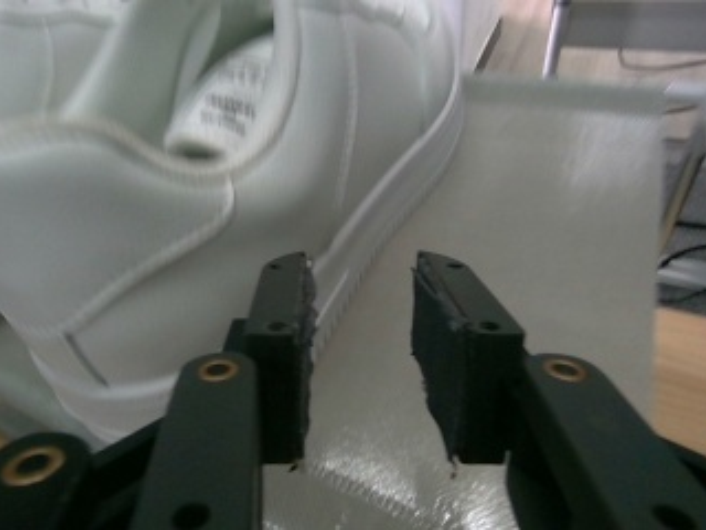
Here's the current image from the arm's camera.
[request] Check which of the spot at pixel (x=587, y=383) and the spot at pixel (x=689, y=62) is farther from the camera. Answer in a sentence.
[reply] The spot at pixel (x=689, y=62) is further away.
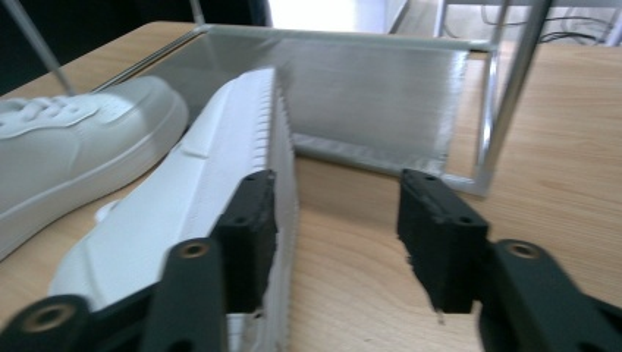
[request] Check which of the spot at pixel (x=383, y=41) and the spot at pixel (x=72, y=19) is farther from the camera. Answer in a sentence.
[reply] The spot at pixel (x=72, y=19) is further away.
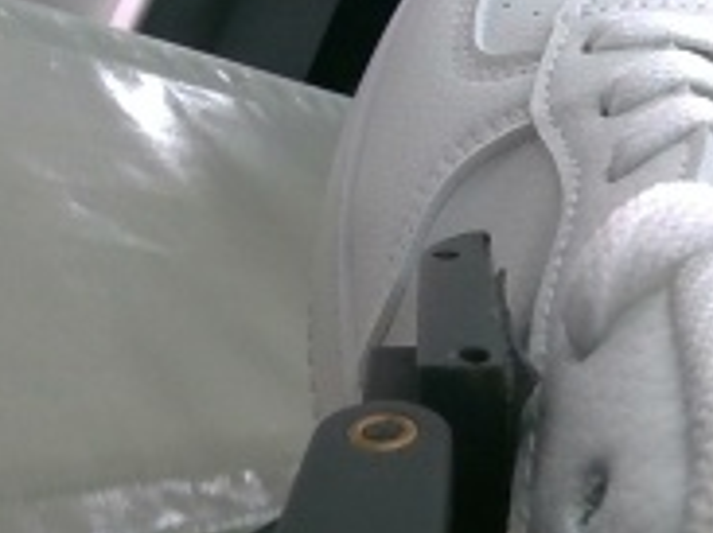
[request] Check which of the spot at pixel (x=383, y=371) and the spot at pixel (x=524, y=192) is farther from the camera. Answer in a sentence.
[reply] The spot at pixel (x=524, y=192) is further away.
